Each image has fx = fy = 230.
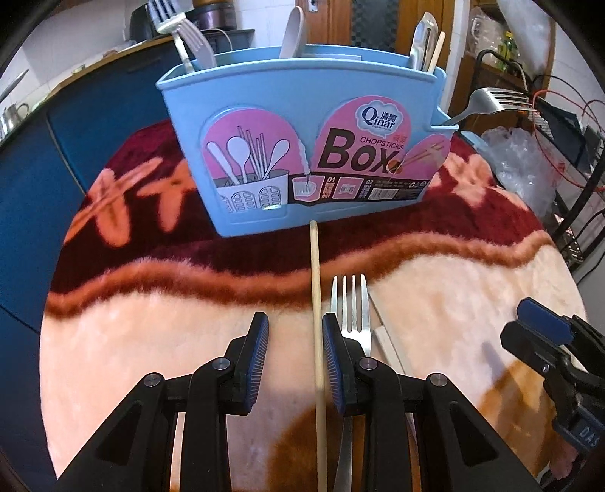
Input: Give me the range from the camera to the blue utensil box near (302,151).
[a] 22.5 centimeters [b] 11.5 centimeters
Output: b
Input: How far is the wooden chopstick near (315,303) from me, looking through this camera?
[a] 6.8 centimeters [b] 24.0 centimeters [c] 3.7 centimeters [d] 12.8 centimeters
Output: d
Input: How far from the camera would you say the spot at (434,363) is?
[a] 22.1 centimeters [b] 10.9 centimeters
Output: b
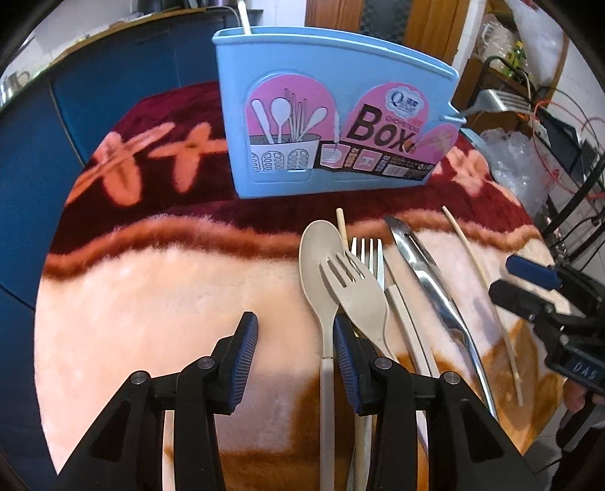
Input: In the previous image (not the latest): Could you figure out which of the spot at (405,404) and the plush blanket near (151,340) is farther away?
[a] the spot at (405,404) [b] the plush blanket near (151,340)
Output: b
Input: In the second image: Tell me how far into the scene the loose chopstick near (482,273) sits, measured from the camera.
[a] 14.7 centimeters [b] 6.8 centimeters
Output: a
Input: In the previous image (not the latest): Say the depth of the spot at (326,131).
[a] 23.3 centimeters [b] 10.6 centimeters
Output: b
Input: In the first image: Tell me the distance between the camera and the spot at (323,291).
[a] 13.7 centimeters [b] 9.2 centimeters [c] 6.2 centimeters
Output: a
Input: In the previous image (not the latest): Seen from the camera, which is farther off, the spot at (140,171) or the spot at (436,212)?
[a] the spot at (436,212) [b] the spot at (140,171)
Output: b
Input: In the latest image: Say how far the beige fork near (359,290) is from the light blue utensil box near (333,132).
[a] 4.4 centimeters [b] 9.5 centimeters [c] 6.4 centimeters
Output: b
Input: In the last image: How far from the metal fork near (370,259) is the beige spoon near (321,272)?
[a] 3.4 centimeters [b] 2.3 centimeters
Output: a
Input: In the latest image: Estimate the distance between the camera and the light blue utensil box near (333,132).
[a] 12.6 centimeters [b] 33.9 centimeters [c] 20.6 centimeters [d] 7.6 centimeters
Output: a
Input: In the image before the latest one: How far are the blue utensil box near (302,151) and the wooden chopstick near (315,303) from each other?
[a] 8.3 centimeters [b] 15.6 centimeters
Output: a
